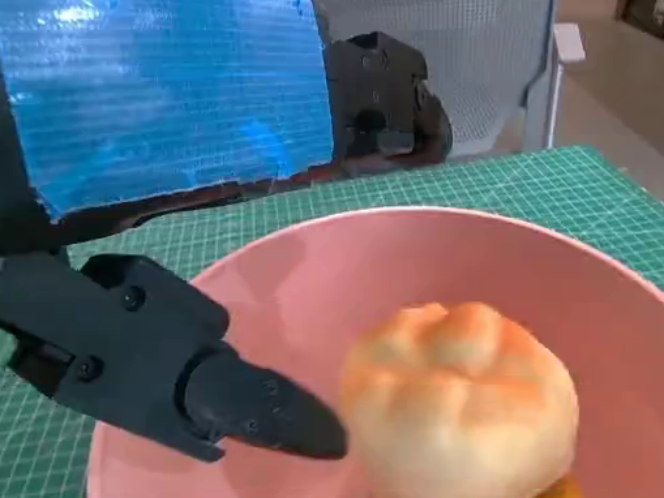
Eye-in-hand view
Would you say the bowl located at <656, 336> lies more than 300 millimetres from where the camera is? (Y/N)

N

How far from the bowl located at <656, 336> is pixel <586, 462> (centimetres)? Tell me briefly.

Straight-line distance, pixel <586, 462> to the bowl located at <656, 336>: 5.6 centimetres.

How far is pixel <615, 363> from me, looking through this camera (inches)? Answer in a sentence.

The z-distance from the camera to pixel <615, 363> is 7.2 inches.

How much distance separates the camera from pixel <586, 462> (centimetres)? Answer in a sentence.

From where the picture was taken, pixel <586, 462> is about 18.8 centimetres away.

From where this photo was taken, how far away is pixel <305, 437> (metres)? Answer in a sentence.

Relative to the camera, pixel <305, 437> sits at a depth of 0.120 metres.

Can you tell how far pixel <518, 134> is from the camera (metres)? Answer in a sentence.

Seen from the camera, pixel <518, 134> lies at a depth of 1.014 metres.

